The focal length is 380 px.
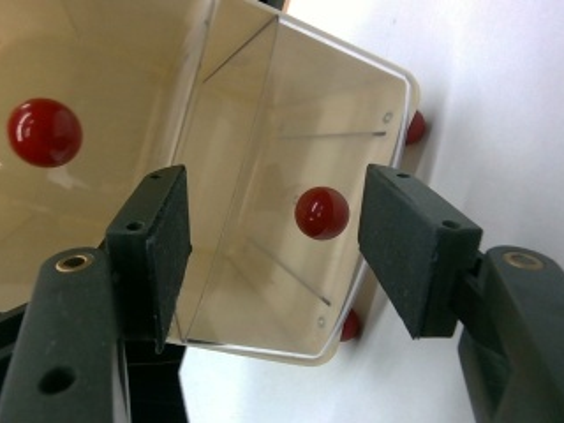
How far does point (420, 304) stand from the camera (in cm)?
8.3

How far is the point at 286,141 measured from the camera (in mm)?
261

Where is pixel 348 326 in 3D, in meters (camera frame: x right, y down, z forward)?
(0.030, 0.053, 0.179)

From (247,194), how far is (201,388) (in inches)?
8.23

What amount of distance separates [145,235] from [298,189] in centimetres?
16.3

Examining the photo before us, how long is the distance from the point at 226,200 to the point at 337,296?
0.136 meters

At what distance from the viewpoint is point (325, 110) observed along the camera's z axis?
8.77 inches

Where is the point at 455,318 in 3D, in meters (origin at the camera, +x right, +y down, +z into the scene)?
(0.036, 0.022, 0.083)

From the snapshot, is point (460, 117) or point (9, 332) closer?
point (9, 332)

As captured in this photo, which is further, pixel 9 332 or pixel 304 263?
pixel 304 263

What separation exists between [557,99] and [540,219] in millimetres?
39

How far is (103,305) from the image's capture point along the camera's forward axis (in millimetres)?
60

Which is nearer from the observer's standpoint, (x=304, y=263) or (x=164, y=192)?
(x=164, y=192)

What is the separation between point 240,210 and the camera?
286 millimetres

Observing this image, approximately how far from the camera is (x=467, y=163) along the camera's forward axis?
152 millimetres

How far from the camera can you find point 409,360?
0.507 feet

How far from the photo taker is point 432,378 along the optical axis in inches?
5.63
